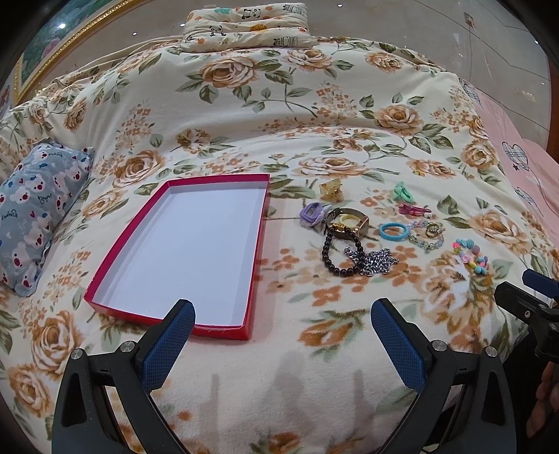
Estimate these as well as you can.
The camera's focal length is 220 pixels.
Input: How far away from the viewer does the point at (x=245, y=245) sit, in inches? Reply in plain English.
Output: The point at (x=245, y=245) sits 11 inches from the camera.
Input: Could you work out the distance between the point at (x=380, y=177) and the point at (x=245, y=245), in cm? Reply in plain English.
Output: distance from the point at (x=380, y=177) to the point at (x=245, y=245) is roughly 31 centimetres
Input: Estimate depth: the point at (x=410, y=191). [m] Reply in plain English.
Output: The distance between the lens and the point at (x=410, y=191) is 0.36 metres.
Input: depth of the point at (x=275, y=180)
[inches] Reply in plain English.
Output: Seen from the camera, the point at (x=275, y=180) lies at a depth of 16 inches.
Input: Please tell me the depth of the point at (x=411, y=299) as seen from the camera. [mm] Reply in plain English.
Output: Seen from the camera, the point at (x=411, y=299) lies at a depth of 182 millimetres.
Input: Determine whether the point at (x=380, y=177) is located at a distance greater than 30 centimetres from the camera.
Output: Yep.
